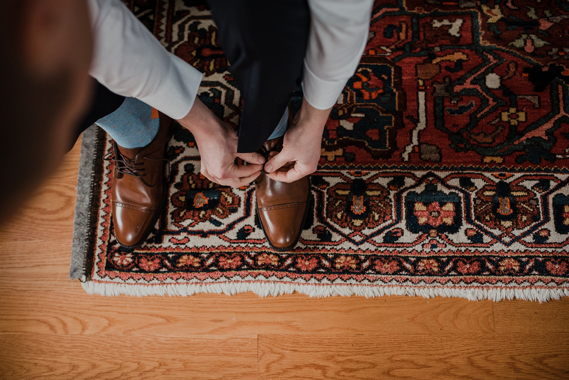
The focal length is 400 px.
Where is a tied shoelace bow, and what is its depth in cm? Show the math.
Pixel: (129, 163)
Endpoints: (103, 157), (169, 172)
Span in pixels = √((169 - 103)² + (172 - 157)²) = 68 px
Physical span ≈ 13.3 cm
Depth = focal length × physical span / span in pixels = 400 × 13.3 / 68 = 78.2 cm
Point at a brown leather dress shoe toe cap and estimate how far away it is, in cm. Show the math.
Pixel: (283, 223)
Endpoints: (271, 243), (298, 202)
Span in pixels = √((298 - 271)² + (243 - 202)²) = 49 px
Physical span ≈ 9.9 cm
Depth = focal length × physical span / span in pixels = 400 × 9.9 / 49 = 80.8 cm
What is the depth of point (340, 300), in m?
0.805
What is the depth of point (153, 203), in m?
0.816
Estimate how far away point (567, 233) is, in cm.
80.6
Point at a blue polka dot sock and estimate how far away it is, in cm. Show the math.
Pixel: (131, 123)
Endpoints: (95, 123), (159, 121)
Span in pixels = √((159 - 95)² + (123 - 121)²) = 64 px
Physical span ≈ 11.6 cm
Depth = focal length × physical span / span in pixels = 400 × 11.6 / 64 = 72.5 cm
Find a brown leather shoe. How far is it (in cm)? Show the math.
Pixel: (139, 186)
Endpoints: (125, 247), (160, 112)
Span in pixels = √((160 - 125)² + (247 - 112)²) = 139 px
Physical span ≈ 27.9 cm
Depth = focal length × physical span / span in pixels = 400 × 27.9 / 139 = 80.3 cm
